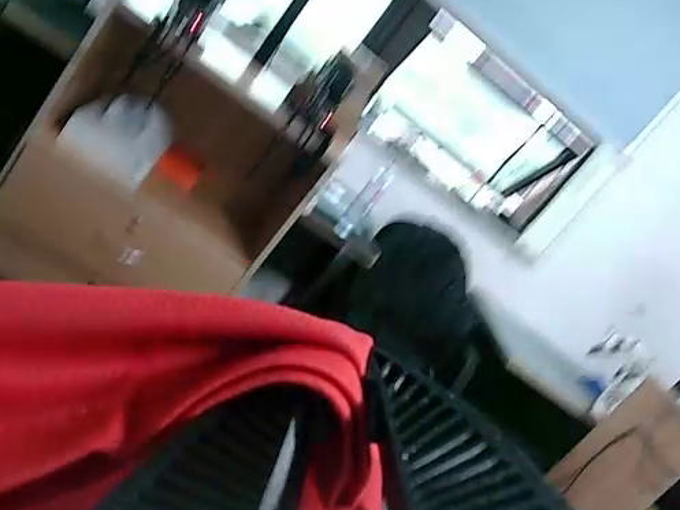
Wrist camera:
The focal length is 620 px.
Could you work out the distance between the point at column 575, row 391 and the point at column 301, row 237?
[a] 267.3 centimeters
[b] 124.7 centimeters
[b]
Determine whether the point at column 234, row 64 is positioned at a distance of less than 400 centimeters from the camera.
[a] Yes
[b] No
[a]
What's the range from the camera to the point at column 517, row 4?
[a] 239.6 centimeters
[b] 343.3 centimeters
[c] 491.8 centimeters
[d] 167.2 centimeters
[a]
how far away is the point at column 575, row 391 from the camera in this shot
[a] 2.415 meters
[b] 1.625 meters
[a]
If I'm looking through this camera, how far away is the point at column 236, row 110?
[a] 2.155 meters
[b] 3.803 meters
[a]
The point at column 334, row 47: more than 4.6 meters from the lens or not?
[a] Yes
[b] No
[b]
